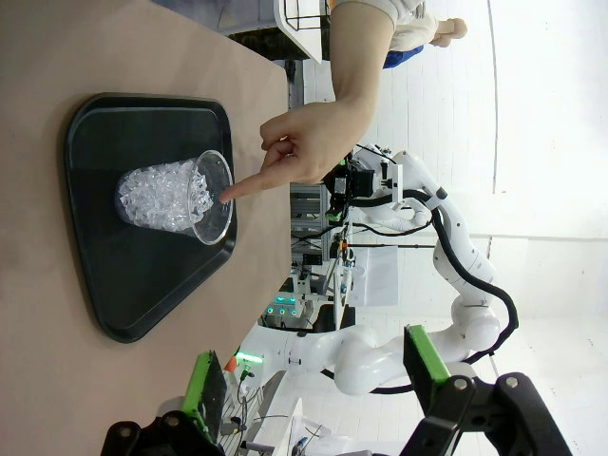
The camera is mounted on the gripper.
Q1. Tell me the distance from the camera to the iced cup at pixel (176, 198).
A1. 0.29 meters.

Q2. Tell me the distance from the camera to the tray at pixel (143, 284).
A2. 0.38 meters.

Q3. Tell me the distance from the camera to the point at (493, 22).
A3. 2.63 meters.

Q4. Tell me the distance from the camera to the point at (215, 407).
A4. 0.13 meters.

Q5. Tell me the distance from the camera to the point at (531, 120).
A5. 2.87 meters.

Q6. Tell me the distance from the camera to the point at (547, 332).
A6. 3.07 meters.

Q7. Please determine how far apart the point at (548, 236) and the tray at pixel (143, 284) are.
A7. 3.96 meters.

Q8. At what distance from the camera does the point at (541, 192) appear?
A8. 3.06 meters.

